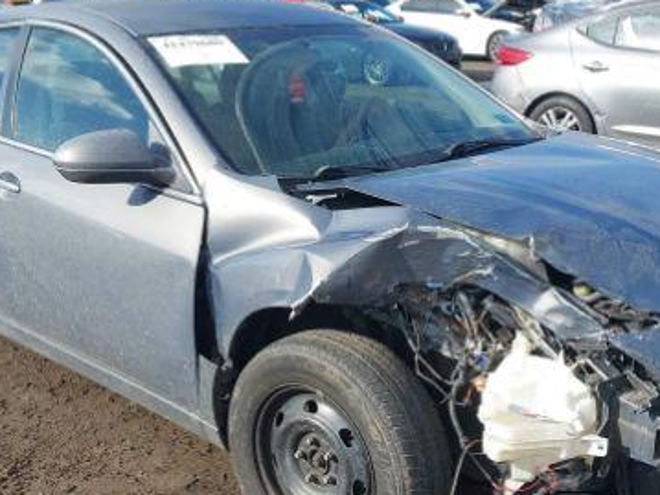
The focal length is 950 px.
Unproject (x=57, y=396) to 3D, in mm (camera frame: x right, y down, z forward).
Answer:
(-1223, 670, 4267)

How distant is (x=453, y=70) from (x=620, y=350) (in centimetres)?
233

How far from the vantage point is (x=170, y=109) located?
3.31 m

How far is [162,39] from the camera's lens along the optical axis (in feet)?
11.8

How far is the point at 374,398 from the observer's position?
2.60 m

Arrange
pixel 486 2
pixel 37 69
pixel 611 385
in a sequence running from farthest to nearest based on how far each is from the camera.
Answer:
pixel 486 2 → pixel 37 69 → pixel 611 385

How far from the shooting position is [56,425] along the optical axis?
399 centimetres

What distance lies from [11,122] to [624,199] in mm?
2394

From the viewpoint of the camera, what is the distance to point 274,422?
2965mm

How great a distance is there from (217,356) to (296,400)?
0.36m

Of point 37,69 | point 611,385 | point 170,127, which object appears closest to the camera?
point 611,385

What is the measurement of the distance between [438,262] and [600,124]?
6220 millimetres

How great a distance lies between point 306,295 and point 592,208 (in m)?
0.93

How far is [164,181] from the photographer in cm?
317

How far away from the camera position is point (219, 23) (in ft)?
12.6

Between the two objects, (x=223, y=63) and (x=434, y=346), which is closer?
(x=434, y=346)

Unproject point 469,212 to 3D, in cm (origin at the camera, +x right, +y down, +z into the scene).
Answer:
(41, -10, 280)

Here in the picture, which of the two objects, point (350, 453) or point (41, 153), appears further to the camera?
point (41, 153)

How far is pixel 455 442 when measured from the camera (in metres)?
2.82

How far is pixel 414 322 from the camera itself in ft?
9.08

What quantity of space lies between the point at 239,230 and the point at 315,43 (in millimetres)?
1209

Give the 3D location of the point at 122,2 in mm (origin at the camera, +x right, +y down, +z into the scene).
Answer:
(-859, -1008, 4036)

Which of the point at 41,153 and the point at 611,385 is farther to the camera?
the point at 41,153
